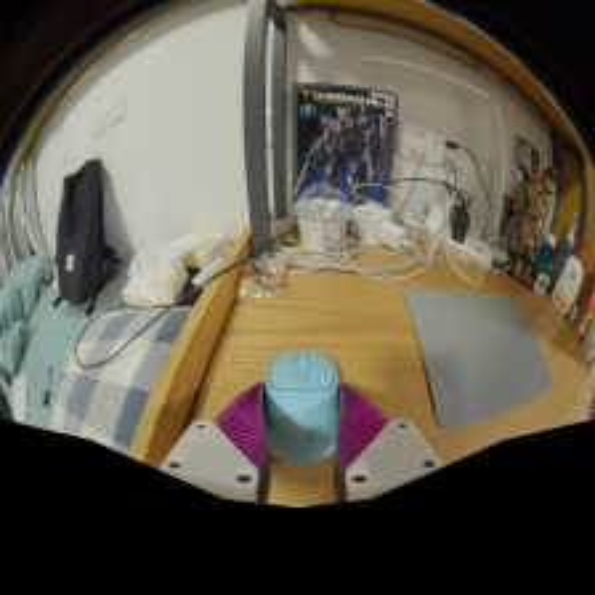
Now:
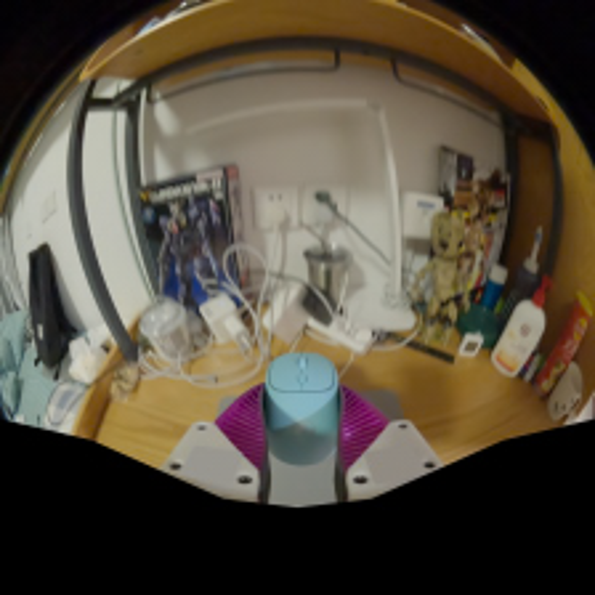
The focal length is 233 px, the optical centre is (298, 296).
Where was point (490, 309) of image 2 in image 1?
[545, 265]
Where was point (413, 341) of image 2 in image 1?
[508, 270]
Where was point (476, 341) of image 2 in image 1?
[545, 280]
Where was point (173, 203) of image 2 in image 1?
[342, 107]
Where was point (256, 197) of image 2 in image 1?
[401, 129]
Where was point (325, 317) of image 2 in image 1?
[463, 234]
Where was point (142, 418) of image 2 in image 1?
[310, 315]
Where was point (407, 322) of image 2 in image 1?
[503, 257]
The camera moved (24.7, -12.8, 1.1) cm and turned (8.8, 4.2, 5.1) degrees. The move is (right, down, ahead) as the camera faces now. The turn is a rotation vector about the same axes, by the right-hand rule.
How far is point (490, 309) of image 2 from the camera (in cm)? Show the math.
In image 1: (545, 265)
Lens distortion: too large to triangulate
Estimated depth ≈ 40.7 cm
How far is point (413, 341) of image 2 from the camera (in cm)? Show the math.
In image 1: (508, 270)
Lens distortion: too large to triangulate
Estimated depth ≈ 39.8 cm
